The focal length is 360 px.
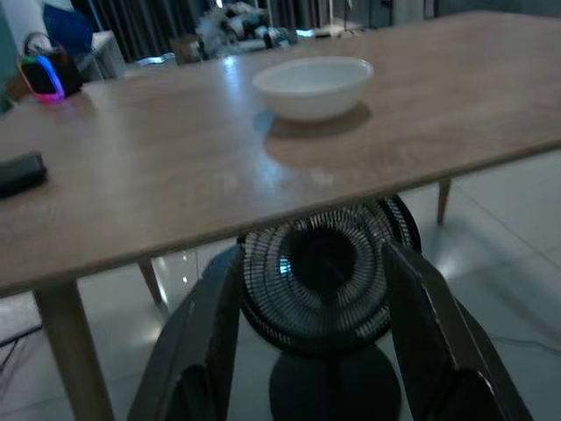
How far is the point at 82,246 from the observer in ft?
0.913

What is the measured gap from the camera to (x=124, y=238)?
11.02 inches

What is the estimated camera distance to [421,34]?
0.787 m

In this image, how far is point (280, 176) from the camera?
32.9 centimetres

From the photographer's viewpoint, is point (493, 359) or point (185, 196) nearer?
point (493, 359)

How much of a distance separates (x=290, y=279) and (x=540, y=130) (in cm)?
39.8

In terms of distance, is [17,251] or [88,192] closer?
[17,251]

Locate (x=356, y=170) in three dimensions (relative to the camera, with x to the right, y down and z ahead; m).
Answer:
(0.065, -0.034, 0.320)

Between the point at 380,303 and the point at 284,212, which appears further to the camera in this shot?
the point at 380,303

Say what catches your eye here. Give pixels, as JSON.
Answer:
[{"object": "bowl", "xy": [313, 85]}]

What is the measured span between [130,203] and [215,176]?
0.078 m

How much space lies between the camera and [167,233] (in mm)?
276

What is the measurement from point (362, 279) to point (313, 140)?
0.310 meters

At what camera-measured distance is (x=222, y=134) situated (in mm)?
431

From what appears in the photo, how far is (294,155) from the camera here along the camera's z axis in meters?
0.359

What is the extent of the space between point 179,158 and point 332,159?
16.2 centimetres

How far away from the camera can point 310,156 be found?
1.159 feet

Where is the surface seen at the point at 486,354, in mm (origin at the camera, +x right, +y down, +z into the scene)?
(38, 27, 69)
